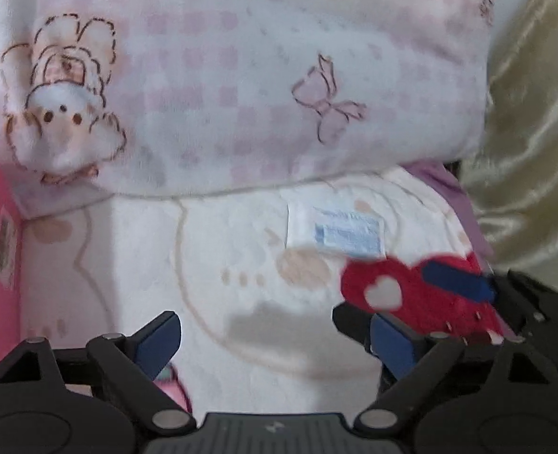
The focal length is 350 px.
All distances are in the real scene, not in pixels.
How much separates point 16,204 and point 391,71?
329 millimetres

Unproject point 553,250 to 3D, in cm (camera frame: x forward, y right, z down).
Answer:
(49.1, 48.9, 3.9)

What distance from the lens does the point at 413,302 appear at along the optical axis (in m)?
0.307

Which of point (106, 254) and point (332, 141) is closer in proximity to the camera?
point (106, 254)

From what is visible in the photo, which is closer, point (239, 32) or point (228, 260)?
point (239, 32)

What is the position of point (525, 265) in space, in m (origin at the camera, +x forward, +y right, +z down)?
(0.550, 0.466, 0.071)

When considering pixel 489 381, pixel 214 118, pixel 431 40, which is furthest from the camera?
pixel 431 40

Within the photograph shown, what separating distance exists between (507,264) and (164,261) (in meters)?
0.629

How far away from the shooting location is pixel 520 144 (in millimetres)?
583

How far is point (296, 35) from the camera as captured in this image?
0.806 ft

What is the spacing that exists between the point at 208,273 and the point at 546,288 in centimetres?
25.0

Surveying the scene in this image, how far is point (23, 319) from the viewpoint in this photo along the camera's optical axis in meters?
0.202

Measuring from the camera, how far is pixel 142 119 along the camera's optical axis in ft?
0.774

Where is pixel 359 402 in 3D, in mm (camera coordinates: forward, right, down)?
(248, 64, 136)

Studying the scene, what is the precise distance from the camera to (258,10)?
22.7cm

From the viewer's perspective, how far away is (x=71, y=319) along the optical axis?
0.704 ft

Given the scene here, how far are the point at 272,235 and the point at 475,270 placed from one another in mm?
233

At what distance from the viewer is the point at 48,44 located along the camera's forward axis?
17.9cm

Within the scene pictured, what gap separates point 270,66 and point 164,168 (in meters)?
0.113

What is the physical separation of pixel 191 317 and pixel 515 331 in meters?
0.218

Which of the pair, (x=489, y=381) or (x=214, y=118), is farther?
(x=214, y=118)

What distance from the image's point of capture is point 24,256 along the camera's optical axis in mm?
221

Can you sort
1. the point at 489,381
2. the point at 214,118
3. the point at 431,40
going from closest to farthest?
the point at 489,381, the point at 214,118, the point at 431,40
